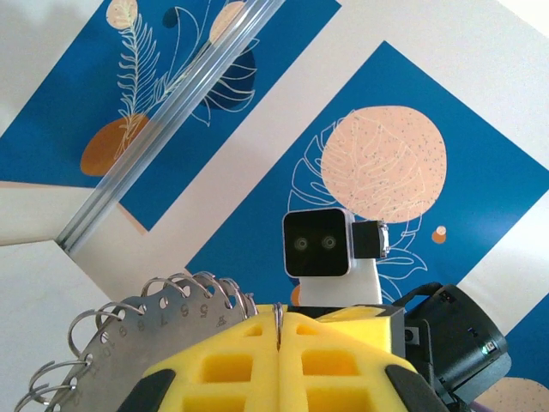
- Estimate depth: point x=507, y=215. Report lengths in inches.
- Estimated at 24.6 in.
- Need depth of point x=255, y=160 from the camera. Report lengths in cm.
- It's roughly 69.9 cm from the lens.
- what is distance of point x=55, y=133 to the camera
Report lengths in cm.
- 52.1 cm, roughly.
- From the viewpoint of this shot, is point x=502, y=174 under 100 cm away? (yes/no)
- yes
